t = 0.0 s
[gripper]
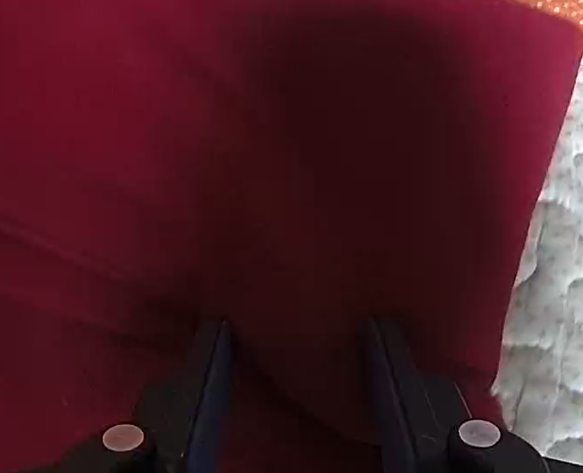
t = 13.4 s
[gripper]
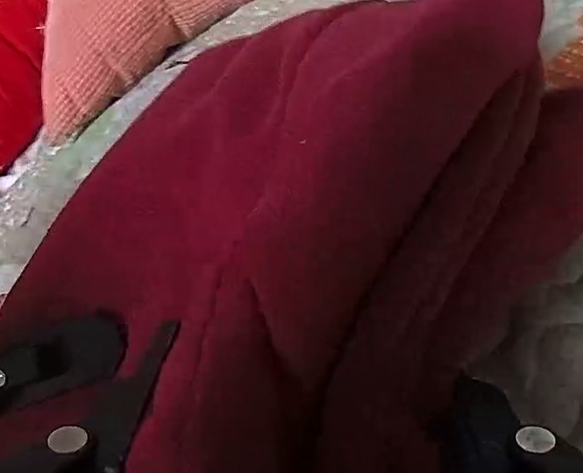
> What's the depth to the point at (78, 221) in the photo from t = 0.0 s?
Estimated at 13.7cm.
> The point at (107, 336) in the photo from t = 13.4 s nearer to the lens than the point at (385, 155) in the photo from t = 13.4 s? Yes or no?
no
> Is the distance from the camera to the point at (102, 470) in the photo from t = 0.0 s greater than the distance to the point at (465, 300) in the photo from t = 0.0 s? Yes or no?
no
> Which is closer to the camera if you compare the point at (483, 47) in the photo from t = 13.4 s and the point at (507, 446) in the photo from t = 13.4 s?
Going with the point at (507, 446) in the photo from t = 13.4 s.
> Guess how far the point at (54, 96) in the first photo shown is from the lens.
Its depth is about 15.4cm.
